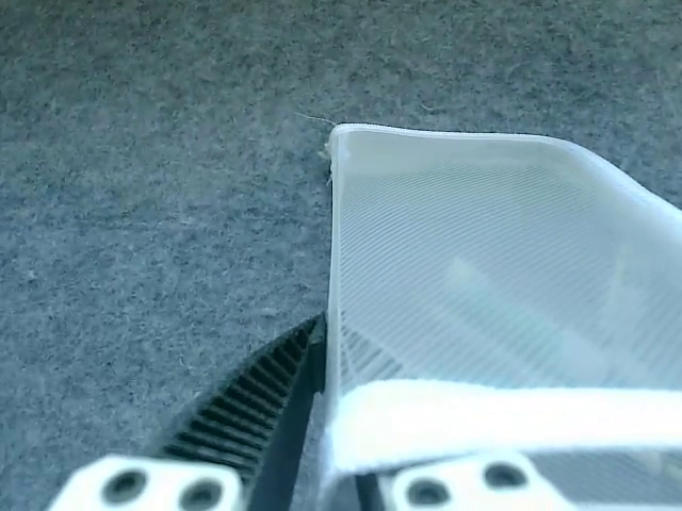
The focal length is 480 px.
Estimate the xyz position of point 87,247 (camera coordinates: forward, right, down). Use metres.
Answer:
(0.272, -0.143, -0.004)

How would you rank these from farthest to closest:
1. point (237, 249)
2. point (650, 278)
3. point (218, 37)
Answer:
1. point (218, 37)
2. point (237, 249)
3. point (650, 278)

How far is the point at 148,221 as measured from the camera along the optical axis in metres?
0.273

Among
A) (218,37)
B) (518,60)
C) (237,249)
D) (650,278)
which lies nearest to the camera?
(650,278)

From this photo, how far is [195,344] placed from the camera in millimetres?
249

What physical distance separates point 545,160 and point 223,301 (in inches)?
7.33

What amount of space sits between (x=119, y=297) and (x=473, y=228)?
0.190 metres

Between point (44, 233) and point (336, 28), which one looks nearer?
point (44, 233)

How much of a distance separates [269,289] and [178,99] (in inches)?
5.38

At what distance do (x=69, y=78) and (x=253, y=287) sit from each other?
19.2 cm

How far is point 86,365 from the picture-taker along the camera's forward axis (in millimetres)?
250

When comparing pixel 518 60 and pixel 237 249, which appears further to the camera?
pixel 518 60

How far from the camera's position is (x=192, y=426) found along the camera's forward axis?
8.9 centimetres

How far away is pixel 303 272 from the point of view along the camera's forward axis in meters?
0.256

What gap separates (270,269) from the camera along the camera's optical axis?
0.258 metres

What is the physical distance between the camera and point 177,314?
255 millimetres

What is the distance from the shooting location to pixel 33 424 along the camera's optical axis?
0.798ft

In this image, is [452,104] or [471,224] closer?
[471,224]

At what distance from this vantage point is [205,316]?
0.253 meters

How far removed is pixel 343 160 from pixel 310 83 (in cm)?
6.0

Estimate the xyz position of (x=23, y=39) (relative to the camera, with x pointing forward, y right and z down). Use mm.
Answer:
(325, -216, -146)

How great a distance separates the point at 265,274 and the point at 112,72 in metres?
0.173

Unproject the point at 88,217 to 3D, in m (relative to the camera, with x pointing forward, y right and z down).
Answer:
(0.277, -0.145, -0.022)
